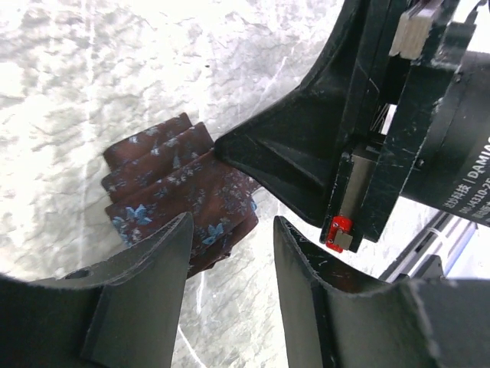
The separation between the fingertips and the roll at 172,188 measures 41 millimeters.
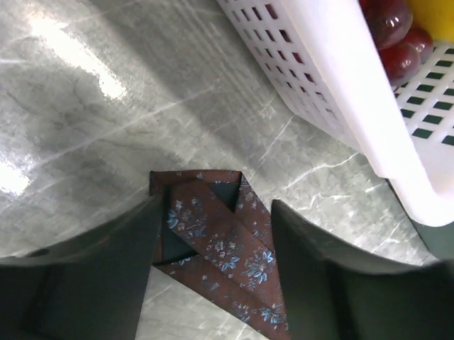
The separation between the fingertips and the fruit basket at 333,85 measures 93 millimeters.
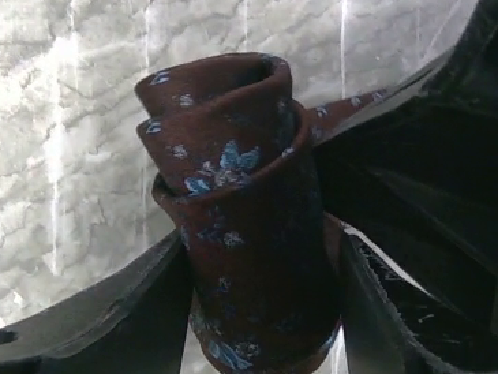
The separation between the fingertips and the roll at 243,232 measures 27 millimeters.
